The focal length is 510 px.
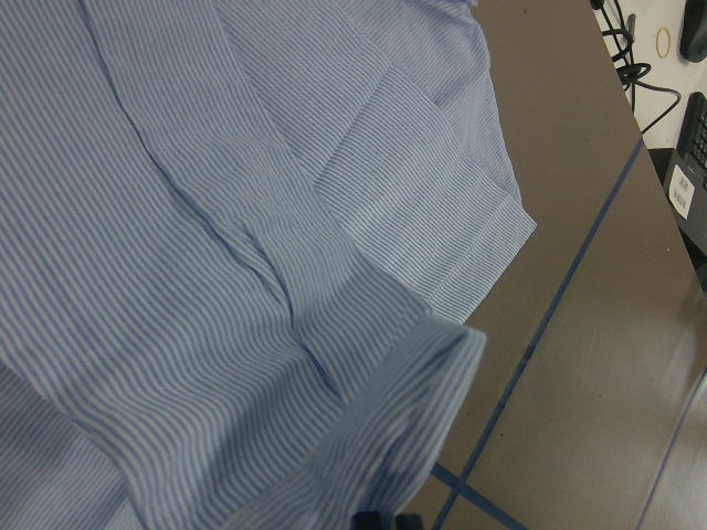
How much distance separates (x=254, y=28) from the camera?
10.37 inches

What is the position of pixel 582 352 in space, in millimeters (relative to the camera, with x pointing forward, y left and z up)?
(521, -232, -86)

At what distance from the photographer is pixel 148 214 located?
9.54 inches

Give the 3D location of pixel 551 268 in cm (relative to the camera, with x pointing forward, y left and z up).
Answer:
(46.6, -17.9, -0.1)

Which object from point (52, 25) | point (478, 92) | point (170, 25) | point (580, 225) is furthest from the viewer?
point (580, 225)

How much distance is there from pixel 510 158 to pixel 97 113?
301 mm

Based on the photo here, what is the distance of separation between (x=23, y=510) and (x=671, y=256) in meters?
0.67

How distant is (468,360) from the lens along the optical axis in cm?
16.9

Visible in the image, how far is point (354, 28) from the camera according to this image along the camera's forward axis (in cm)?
29.9

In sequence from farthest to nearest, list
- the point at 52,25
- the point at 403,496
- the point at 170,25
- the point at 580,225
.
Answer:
the point at 580,225, the point at 170,25, the point at 52,25, the point at 403,496

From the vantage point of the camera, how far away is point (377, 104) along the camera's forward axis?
0.32 meters

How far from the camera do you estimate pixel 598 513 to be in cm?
59.2

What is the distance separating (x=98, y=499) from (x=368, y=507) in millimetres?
160

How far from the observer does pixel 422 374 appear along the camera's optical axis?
0.17 meters

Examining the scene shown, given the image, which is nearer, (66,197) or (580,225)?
(66,197)

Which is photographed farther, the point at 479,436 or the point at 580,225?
the point at 580,225

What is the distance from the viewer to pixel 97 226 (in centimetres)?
23.0

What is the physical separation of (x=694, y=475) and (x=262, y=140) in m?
0.86

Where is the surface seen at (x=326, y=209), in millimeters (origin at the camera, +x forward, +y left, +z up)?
(302, 16, 35)

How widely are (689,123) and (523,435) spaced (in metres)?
0.65

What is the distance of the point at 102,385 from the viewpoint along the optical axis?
22.7cm

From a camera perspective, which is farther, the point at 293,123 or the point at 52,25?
the point at 293,123

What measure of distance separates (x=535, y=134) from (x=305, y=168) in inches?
8.98
